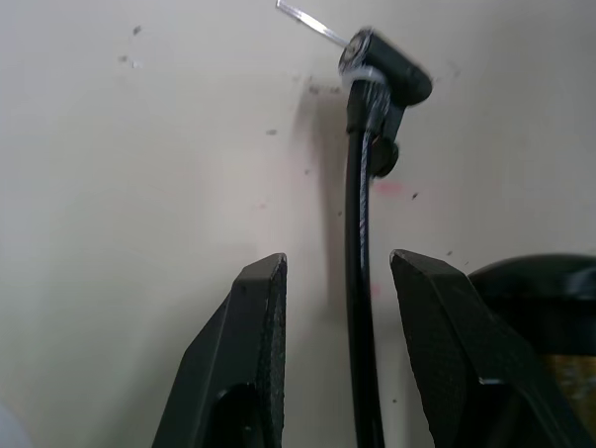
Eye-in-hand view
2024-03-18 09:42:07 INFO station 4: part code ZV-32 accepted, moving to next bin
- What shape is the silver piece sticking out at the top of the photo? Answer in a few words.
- A thin, straight rod
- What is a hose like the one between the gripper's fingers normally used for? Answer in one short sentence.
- It is normally used to carry air or liquid from one place to another.
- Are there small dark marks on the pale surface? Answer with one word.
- Yes
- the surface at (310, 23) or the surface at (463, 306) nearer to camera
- The surface at (463, 306)
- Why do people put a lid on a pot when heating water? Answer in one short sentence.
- A lid keeps the heat in so the water boils sooner.
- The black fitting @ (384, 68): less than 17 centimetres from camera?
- Yes
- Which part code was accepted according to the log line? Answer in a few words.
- ZV-32
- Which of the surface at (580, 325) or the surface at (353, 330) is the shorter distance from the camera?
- The surface at (580, 325)
